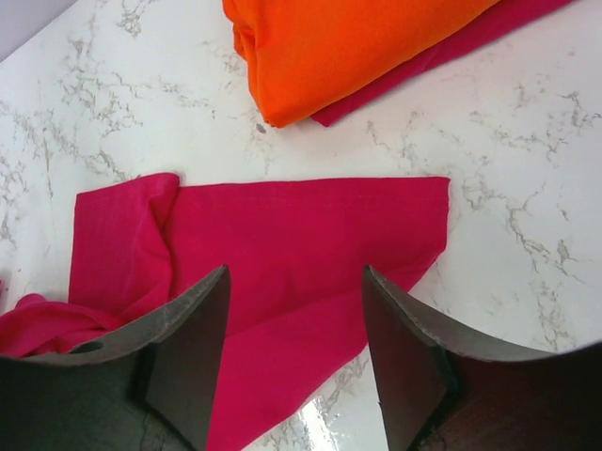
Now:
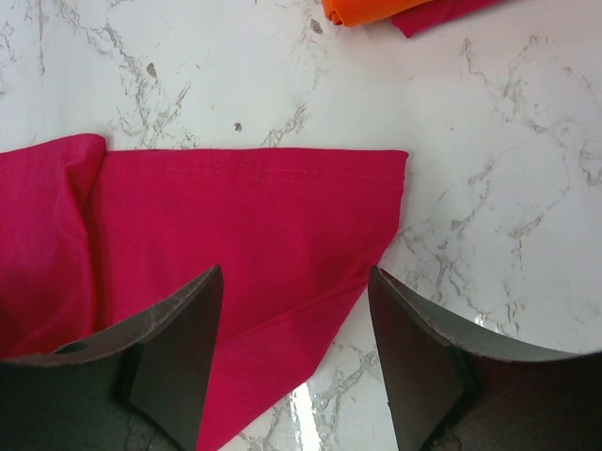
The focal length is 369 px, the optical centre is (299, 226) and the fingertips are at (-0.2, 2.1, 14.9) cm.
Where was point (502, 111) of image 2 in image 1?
[404, 167]
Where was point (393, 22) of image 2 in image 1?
[313, 118]
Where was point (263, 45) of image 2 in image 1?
[224, 148]
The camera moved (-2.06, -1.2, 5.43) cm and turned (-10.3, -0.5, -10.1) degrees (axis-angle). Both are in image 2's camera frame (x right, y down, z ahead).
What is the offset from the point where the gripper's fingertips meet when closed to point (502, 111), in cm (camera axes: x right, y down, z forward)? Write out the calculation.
Same point in image 1: (404, 167)
Lens distortion: small
With the camera's turn undone = (404, 167) rotated by (10.3, 0.5, 10.1) degrees = (427, 117)
Disparity in x = 427 − 502 = -75 px
Pixels from centre = 427 − 299 = 128 px
Depth = (focal length × move right − pixels from centre × move ahead) ÷ disparity = (369 × (-2.06) − 128 × 5.43) ÷ (-75) = (-760.14 − 695.04) ÷ (-75) = -1455.18 ÷ (-75) = 19.4 cm
Right of the camera ≈ 10.8 cm
Down from the camera ≈ -6.2 cm
From the fingertips = (right, down, depth) − fingertips = (10.8, -6.2, 19.4) − (-0.2, 2.1, 14.9) = (11.0, -8.3, 4.5) cm
Is that point where the fingertips would close? no
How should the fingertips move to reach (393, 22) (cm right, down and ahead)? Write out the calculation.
Same point in image 1: (313, 118)
Lens distortion: small
With the camera's turn undone = (313, 118) rotated by (10.3, 0.5, 10.1) degrees = (344, 46)
Disparity in x = 344 − 393 = -49 px
Pixels from centre = 344 − 299 = 45 px
Depth = (focal length × move right − pixels from centre × move ahead) ÷ disparity = (369 × (-2.06) − 45 × 5.43) ÷ (-49) = (-760.14 − 244.35) ÷ (-49) = -1004.49 ÷ (-49) = 20.5 cm
Right of the camera ≈ 5.3 cm
Down from the camera ≈ -11.5 cm
From the fingertips = (right, down, depth) − fingertips = (5.3, -11.5, 20.5) − (-0.2, 2.1, 14.9) = (5.5, -13.6, 5.6) cm
Is that point where the fingertips would close? no
